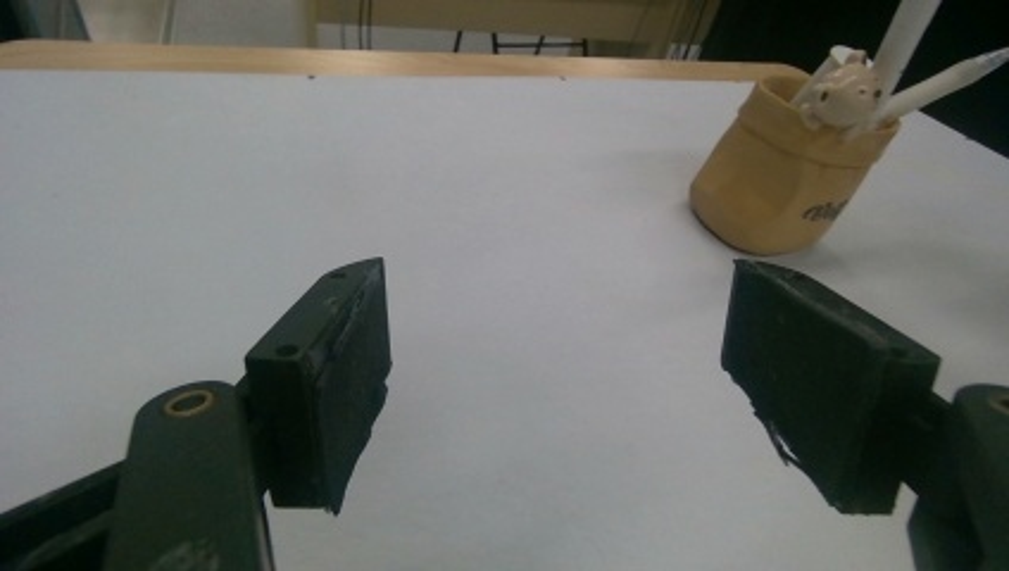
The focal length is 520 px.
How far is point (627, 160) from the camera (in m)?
0.347
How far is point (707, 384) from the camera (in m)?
0.214
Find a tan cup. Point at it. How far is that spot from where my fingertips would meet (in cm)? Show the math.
Where the fingertips would meet: at (550, 294), depth ≈ 11.2 cm
Tan cup: at (784, 172), depth ≈ 25.7 cm
Ahead = object depth − fingertip depth = 25.7 − 11.2 = 14.5 cm
Right of the fingertips ≈ 13.0 cm
Down from the fingertips ≈ -5.9 cm
Straight-line distance = √(ahead² + right² + down²) = √(14.5² + 13.0² + (-5.9)²) = 20.3 cm
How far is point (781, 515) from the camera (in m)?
0.176
